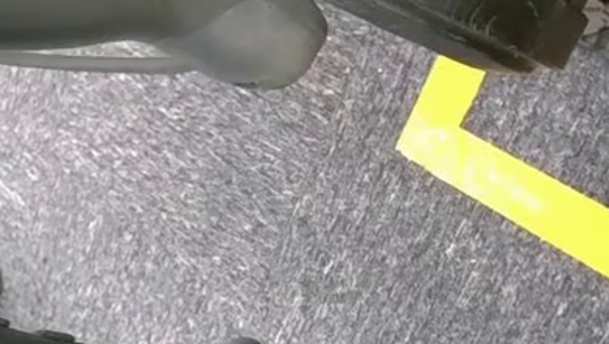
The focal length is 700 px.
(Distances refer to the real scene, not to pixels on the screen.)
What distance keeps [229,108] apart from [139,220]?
0.26m

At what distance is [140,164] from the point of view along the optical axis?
108.3 centimetres

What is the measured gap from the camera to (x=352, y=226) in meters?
0.85

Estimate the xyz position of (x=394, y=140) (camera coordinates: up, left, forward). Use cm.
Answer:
(3.5, -10.6, 81.2)

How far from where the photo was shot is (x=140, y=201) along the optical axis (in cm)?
108.5

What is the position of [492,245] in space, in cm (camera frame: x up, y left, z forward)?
(-7.9, -20.4, 74.0)

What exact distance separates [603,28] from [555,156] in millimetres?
129

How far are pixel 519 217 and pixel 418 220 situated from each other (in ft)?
0.39

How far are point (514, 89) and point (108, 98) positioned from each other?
0.66 meters

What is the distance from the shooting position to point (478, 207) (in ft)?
2.46

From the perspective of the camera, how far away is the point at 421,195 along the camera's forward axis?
0.79 m

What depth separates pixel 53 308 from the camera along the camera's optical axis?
1237 millimetres

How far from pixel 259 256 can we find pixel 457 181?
30.7 centimetres

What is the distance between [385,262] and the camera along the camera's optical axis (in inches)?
32.33

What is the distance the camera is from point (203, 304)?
1009 millimetres

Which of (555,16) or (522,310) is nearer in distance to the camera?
(555,16)

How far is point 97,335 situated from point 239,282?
1.134ft

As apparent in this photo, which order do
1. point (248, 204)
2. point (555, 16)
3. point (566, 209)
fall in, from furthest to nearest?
point (248, 204)
point (566, 209)
point (555, 16)

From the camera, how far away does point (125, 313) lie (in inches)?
43.85

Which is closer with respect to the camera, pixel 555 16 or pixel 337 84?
pixel 555 16

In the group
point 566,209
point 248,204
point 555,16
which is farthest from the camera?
point 248,204

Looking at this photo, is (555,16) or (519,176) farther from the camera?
(519,176)

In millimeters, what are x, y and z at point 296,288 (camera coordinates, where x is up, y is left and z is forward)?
(-154, 9, 902)
